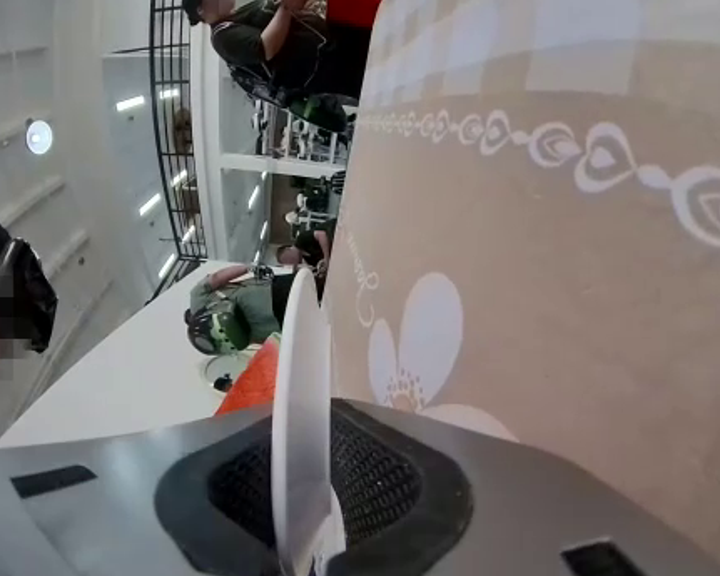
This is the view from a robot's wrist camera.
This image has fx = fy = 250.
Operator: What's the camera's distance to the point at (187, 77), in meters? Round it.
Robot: Roughly 2.98 m.
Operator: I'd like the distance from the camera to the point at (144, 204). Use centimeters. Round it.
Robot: I'd say 561 cm.
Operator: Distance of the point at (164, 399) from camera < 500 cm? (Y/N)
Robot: Y
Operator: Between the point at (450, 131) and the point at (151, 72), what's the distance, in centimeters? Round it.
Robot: Straight line: 562 cm.
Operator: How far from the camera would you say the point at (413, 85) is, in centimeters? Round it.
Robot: Roughly 16 cm from the viewpoint.
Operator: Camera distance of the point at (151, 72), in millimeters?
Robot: The depth is 2587 mm.
